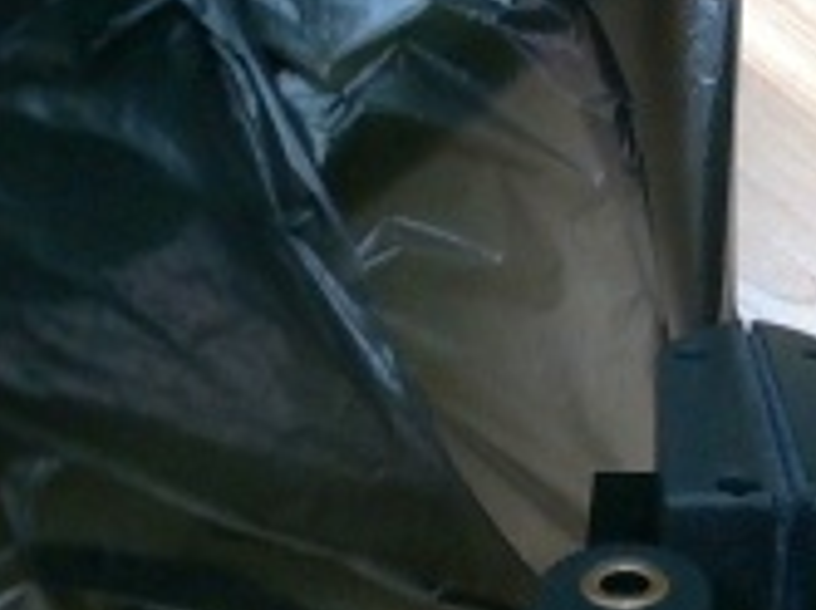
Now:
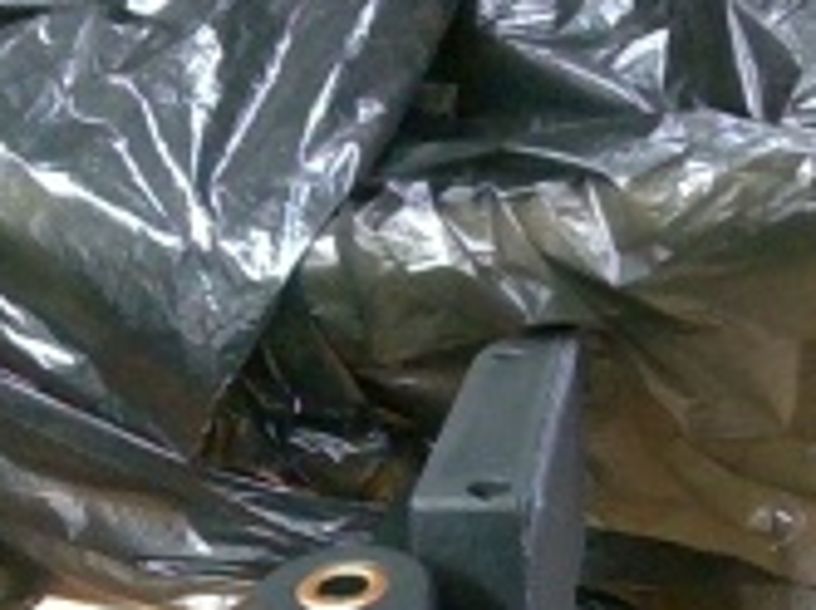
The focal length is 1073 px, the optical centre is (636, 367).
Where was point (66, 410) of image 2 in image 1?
out of view
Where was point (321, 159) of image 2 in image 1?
out of view
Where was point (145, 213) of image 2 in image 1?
out of view
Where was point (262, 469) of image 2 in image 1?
out of view
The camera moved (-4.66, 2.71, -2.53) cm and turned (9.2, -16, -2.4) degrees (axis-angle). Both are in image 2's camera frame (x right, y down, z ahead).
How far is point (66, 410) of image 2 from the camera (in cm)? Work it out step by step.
In image 1: out of view, so can't triangulate
Estimated depth ~ 11.5 cm
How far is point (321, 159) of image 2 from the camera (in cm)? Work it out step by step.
In image 1: out of view, so can't triangulate
Estimated depth ~ 9.9 cm
